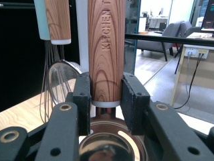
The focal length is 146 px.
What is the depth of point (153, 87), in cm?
201.3
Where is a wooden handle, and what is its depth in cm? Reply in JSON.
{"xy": [107, 50], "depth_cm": 9.1}
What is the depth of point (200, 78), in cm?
133.8
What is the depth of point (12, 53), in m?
1.077
